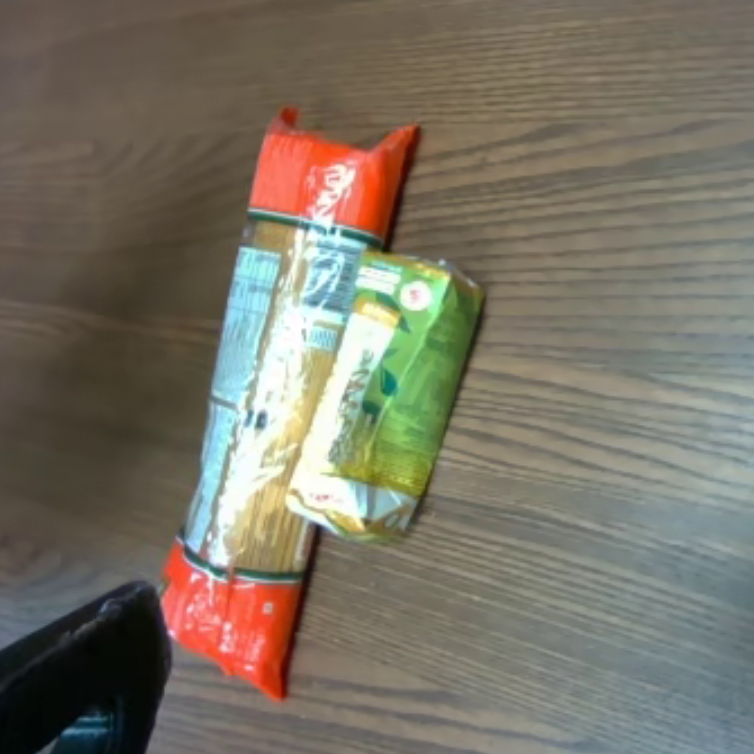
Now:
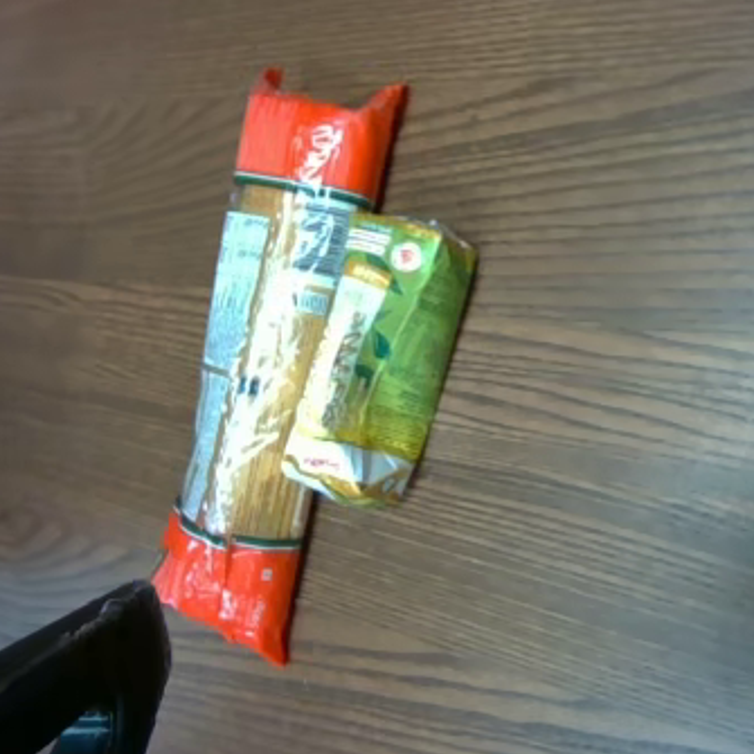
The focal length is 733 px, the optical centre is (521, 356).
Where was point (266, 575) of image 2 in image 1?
[267, 608]
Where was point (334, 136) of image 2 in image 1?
[346, 175]
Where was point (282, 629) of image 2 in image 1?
[281, 662]
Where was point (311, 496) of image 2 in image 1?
[314, 530]
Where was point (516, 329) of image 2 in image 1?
[521, 369]
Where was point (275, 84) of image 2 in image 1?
[290, 123]
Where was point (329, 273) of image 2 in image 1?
[338, 309]
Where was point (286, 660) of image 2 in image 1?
[285, 694]
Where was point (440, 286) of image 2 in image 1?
[447, 325]
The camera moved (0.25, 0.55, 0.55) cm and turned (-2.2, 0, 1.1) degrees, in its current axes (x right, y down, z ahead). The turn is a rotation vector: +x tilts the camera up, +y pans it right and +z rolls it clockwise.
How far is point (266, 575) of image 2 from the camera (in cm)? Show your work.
Same point in image 1: (267, 608)
Lens distortion: small
With the camera's turn undone = (267, 608) rotated by (2.2, 0, -1.1) degrees = (275, 582)
Disparity in x = 275 − 266 = 9 px, too small to triangulate
Depth by eye ≈ 36.8 cm
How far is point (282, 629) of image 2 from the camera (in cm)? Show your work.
Same point in image 1: (281, 662)
Lens distortion: small
With the camera's turn undone = (281, 662) rotated by (2.2, 0, -1.1) degrees = (290, 634)
Disparity in x = 290 − 282 = 8 px, too small to triangulate
Depth by eye ≈ 38.0 cm
